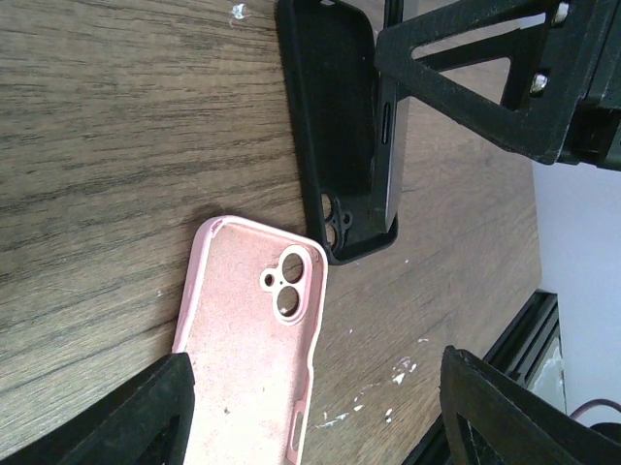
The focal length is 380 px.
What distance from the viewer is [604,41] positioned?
0.116 meters

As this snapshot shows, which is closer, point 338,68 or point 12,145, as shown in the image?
point 12,145

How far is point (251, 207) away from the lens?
0.616ft

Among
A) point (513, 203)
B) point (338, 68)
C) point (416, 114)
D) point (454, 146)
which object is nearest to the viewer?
point (338, 68)

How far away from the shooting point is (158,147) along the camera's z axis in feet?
0.509

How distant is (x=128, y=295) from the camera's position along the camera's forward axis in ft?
0.479

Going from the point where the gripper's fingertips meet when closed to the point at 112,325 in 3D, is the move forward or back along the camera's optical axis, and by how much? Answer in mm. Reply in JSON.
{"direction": "forward", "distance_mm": 46}

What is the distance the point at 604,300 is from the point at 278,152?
58.8cm

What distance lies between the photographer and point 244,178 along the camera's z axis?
18.5 centimetres

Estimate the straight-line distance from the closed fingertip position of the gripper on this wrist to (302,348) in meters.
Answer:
0.111

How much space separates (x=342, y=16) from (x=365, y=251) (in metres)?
0.144

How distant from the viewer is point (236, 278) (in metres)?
0.178

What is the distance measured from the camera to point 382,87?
172mm

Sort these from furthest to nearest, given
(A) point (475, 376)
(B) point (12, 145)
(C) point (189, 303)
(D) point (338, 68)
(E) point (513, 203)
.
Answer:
(E) point (513, 203) > (D) point (338, 68) > (C) point (189, 303) > (B) point (12, 145) > (A) point (475, 376)

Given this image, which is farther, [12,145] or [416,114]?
[416,114]

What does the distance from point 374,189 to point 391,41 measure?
2.67 inches

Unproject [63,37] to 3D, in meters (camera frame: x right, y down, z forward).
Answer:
(-0.088, -0.070, 0.132)

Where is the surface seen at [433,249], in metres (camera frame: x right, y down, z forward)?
(0.099, 0.011, 0.318)

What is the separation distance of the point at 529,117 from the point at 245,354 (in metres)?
0.152

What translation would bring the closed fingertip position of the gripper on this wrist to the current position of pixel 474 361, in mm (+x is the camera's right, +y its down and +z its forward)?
(34, -7, -13)

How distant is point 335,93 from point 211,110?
0.275 ft

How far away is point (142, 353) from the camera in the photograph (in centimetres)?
14.9

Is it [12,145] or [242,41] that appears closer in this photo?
[12,145]

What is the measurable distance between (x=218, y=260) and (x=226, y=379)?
55 millimetres

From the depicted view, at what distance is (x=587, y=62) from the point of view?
0.384 ft

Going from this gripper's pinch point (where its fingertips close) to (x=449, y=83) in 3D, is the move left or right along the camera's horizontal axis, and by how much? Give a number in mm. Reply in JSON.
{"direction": "right", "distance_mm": 51}

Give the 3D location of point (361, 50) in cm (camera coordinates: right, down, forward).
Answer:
(3.0, -11.9, 24.2)
